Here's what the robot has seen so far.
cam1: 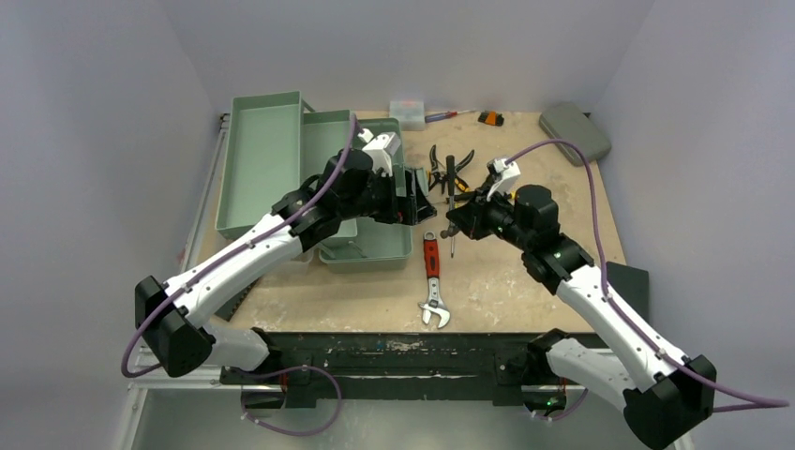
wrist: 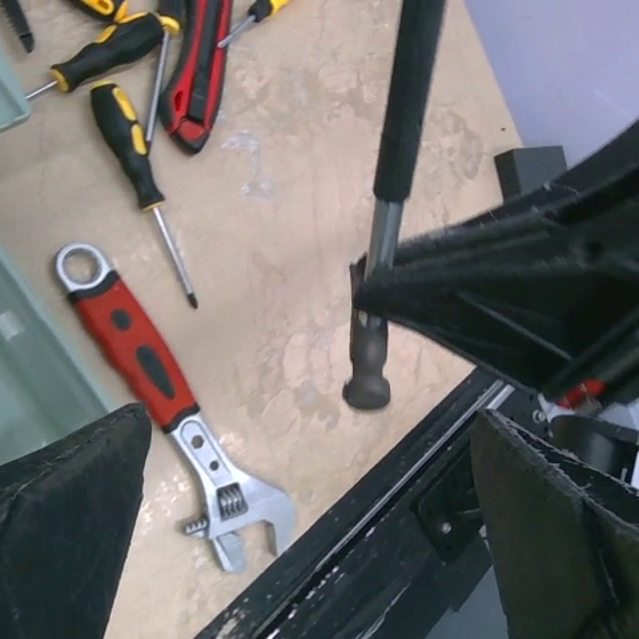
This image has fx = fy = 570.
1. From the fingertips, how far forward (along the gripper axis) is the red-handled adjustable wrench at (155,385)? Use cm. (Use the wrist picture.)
13.6 cm.
